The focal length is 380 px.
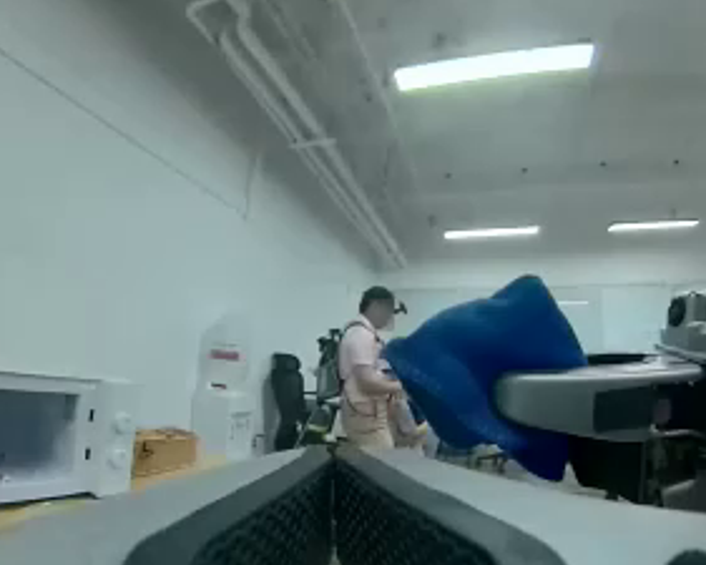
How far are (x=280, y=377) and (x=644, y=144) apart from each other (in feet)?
15.45

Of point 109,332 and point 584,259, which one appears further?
point 584,259

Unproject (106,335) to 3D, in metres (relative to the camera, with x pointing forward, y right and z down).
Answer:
(1.650, -1.206, 0.277)

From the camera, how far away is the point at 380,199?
5.07 m

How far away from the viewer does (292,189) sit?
3.49m

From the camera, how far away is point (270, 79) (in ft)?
7.31

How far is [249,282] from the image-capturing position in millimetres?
2853

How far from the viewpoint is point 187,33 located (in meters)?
2.07

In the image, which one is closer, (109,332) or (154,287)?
(109,332)

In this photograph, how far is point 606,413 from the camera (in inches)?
5.85

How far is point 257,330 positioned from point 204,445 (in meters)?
1.02

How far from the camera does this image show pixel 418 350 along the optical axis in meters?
0.19

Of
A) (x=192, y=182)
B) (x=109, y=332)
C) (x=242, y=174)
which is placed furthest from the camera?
(x=242, y=174)

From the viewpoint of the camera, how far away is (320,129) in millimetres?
2687

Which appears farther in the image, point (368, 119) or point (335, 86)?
point (368, 119)

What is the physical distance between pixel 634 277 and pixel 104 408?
6.30m

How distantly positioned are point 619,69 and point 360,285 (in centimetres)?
400.4

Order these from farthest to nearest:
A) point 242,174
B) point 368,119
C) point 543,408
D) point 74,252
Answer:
point 368,119 > point 242,174 > point 74,252 > point 543,408

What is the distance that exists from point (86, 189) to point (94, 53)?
0.72m

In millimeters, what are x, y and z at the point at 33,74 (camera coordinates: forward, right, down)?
(1186, -1380, -903)

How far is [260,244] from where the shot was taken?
298.4 cm

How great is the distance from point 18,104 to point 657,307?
6.89 m

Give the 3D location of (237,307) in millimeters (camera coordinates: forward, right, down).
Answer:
(2680, -836, 189)
